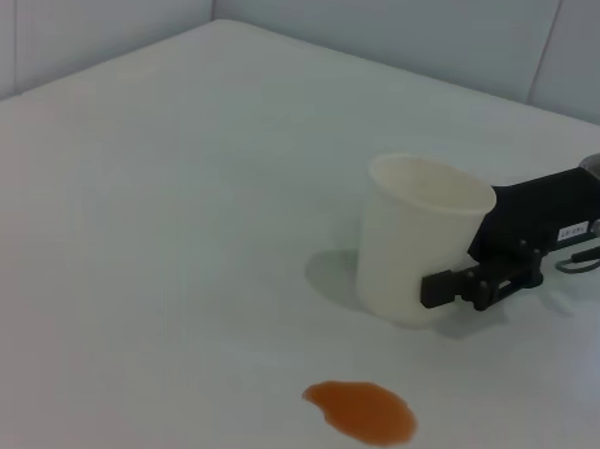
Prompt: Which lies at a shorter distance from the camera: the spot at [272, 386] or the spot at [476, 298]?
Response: The spot at [272, 386].

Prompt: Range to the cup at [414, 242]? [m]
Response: Around 0.426m.

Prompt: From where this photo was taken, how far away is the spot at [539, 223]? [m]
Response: Around 0.456m.

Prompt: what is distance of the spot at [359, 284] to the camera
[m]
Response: Around 0.469m.

